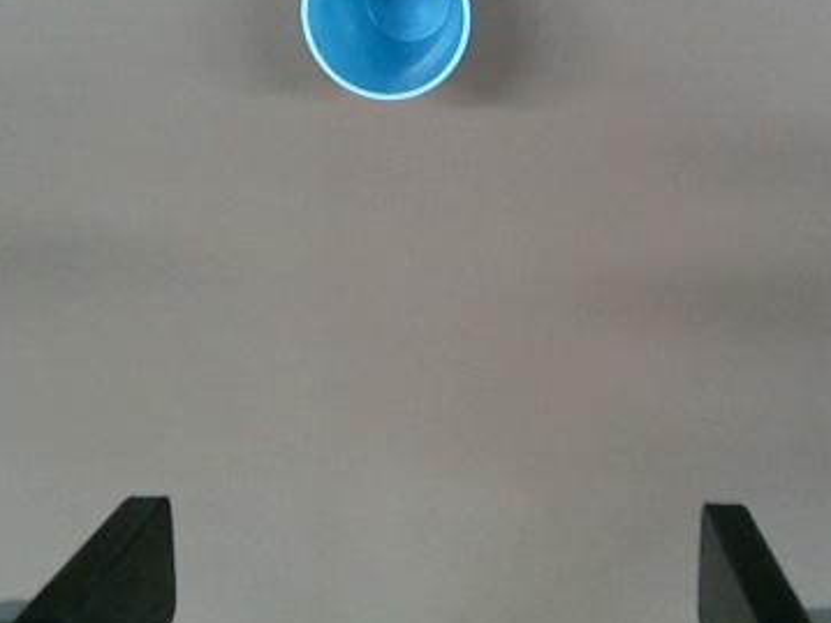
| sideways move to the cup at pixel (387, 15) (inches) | left by 2.1 |
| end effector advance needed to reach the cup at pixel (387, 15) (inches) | 14.4 |
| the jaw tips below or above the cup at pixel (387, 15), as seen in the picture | below |
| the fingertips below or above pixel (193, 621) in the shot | above |
